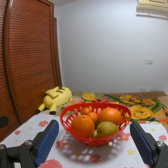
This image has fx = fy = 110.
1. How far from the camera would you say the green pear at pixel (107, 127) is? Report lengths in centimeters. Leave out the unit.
27.9
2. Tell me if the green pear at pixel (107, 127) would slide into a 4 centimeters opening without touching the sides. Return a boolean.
False
